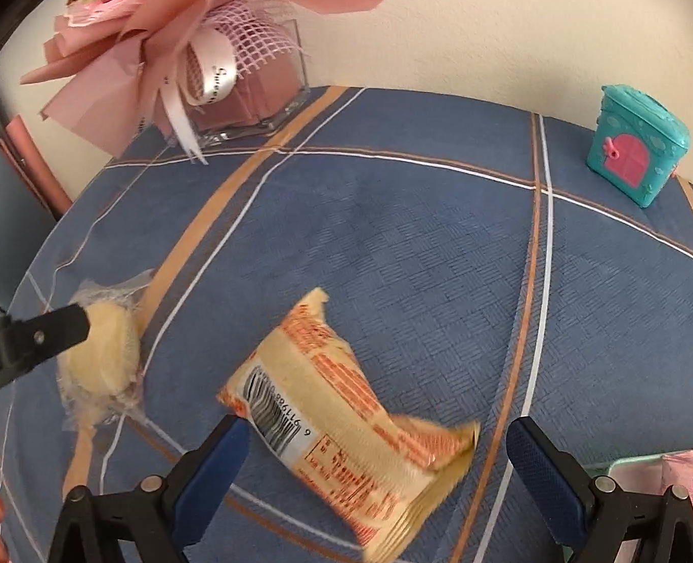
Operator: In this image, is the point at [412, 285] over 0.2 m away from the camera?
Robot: No.
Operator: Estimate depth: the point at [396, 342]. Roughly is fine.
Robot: 0.14 m.
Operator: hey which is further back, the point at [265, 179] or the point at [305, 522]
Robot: The point at [265, 179].
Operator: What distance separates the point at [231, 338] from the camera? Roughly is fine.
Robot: 0.16 m.
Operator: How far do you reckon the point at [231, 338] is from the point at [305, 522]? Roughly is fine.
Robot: 0.10 m.
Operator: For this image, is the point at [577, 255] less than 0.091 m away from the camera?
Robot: No.
